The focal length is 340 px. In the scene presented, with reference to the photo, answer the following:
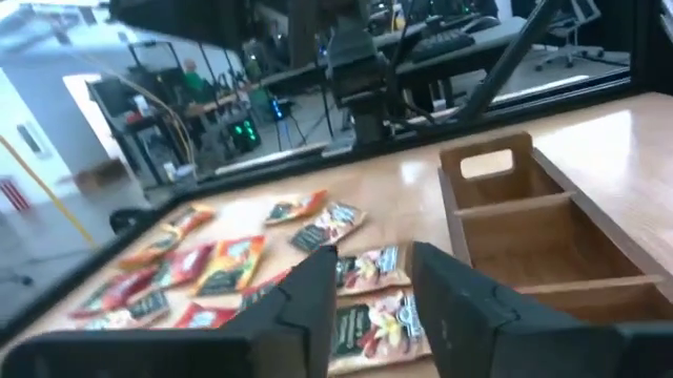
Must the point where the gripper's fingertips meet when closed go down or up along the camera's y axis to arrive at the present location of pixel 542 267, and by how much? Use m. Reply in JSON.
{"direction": "down", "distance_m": 0.028}

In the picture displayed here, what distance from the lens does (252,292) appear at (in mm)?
288

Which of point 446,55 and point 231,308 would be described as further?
point 446,55

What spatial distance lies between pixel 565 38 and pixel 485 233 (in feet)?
14.951

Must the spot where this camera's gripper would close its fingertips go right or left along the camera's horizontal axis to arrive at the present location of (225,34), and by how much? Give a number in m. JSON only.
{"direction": "left", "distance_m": 0.088}

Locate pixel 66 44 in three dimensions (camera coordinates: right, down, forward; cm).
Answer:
(-349.1, -189.6, 431.4)

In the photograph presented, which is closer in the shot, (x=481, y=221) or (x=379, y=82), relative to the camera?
(x=481, y=221)

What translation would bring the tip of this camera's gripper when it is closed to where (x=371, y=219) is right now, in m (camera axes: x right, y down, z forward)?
(0.023, 0.009, 0.236)

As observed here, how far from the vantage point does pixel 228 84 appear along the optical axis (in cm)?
491.7

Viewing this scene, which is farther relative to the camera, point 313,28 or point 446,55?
point 446,55

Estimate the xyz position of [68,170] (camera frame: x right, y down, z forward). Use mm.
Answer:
(-3793, -305, 4724)

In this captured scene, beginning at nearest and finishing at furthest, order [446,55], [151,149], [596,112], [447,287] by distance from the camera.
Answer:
1. [447,287]
2. [596,112]
3. [446,55]
4. [151,149]

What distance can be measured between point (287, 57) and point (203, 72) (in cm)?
515.4

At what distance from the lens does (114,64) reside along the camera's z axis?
4492mm

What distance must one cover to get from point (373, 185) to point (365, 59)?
0.178 meters

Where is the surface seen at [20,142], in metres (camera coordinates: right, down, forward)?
(-4.313, -0.679, 4.560)

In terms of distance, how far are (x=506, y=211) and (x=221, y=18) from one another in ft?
0.735

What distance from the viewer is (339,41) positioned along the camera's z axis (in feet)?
1.504

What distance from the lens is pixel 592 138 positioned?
1.182 feet

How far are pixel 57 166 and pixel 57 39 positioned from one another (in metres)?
1.688

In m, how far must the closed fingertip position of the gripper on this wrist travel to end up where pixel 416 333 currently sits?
0.118

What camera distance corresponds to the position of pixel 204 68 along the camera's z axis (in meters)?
4.770

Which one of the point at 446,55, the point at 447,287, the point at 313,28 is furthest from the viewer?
the point at 446,55

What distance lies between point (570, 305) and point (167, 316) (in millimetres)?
300

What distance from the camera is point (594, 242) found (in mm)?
176

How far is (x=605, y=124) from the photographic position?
0.382m

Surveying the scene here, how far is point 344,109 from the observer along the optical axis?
0.509 m
